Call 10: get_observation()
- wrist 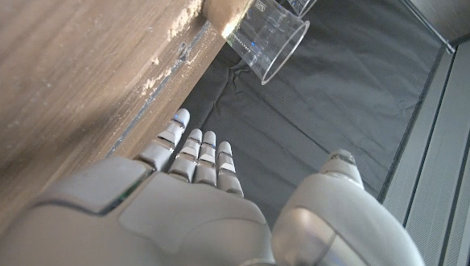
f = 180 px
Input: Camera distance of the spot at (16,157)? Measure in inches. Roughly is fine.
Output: About 4 inches.
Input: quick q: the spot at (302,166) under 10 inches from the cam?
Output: No.
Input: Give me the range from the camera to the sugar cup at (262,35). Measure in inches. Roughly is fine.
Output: About 10 inches.
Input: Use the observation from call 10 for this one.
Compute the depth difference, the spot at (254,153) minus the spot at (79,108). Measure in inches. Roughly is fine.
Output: About 18 inches.
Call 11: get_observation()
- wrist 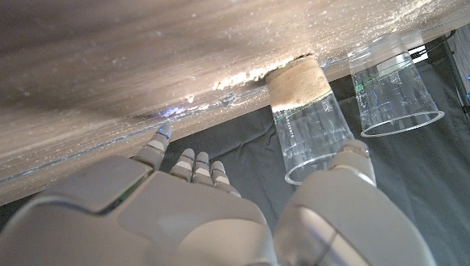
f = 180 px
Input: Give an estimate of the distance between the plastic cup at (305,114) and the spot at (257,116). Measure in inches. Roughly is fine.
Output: About 14 inches.
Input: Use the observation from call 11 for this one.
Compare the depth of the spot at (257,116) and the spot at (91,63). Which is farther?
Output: The spot at (257,116).
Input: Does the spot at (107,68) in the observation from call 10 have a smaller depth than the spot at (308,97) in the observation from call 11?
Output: Yes.
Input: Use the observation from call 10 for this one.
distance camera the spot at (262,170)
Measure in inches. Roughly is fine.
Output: About 24 inches.
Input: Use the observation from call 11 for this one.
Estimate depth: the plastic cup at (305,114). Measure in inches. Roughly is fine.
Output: About 8 inches.
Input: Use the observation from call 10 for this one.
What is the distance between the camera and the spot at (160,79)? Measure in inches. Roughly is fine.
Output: About 10 inches.
